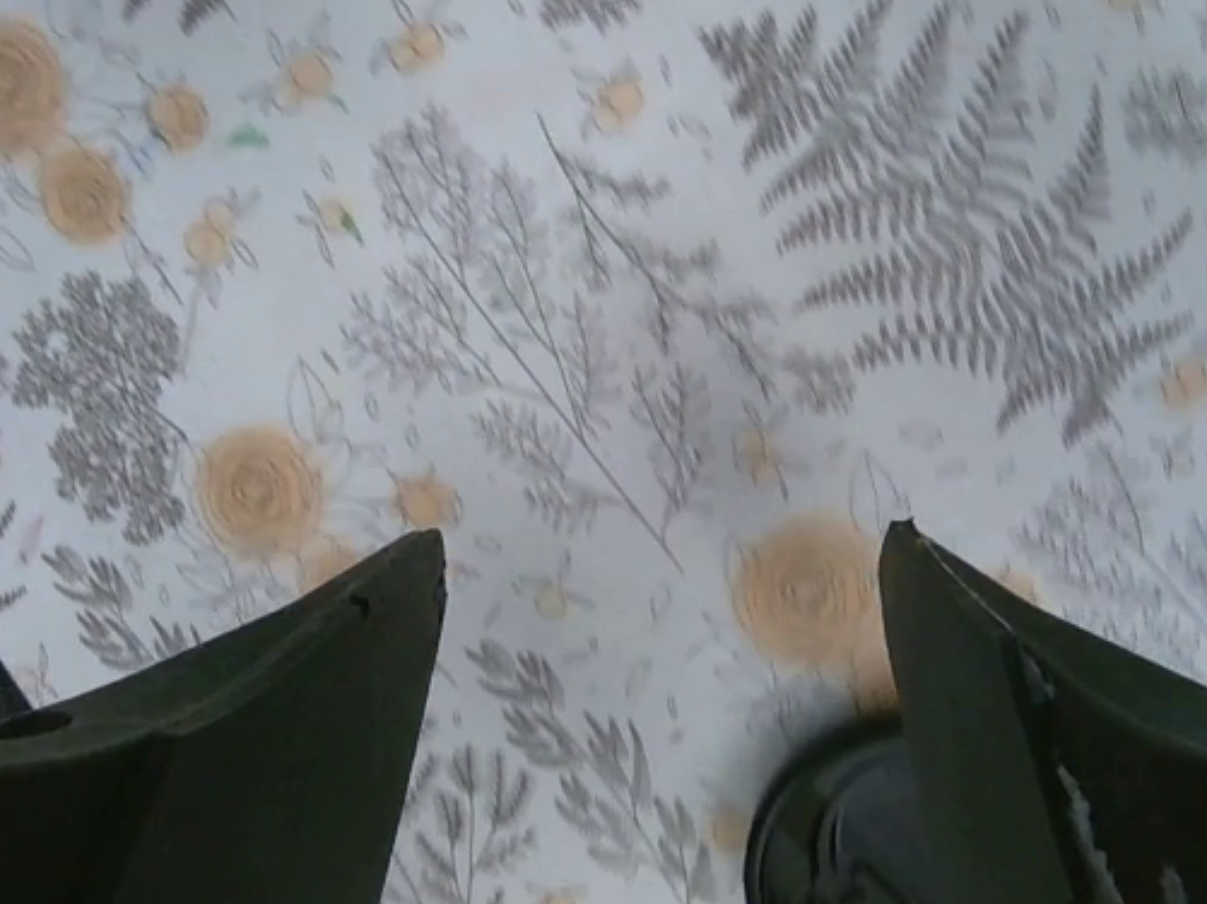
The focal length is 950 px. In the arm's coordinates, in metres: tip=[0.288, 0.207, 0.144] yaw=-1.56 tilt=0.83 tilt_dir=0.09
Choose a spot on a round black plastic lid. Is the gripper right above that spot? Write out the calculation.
Round black plastic lid: pixel (839, 859)
Spot straight below the gripper: (706, 473)
Offset right in the image ≈ 0.039 m
Offset up in the image ≈ -0.107 m
Image right, in the arm's axes = (cos(yaw), sin(yaw)) = (cos(-1.56), sin(-1.56)) = (0.011, -1.000)
Image up, in the arm's axes = (-sin(yaw), cos(yaw)) = (1.000, 0.011)
Move = offset right × image right + offset up × image up = 0.039 × (0.011, -1.000) + (-0.107) × (1.000, 0.011) = (-0.107, -0.040) m
Target = tip + move = (0.288, 0.207) + (-0.107, -0.040) = (0.181, 0.167) m
Length of the move = √((-0.107)² + (-0.040)²) = 0.114 m
Lined up (within 0.02 m)? 0.114 ≥ 0.02, so no
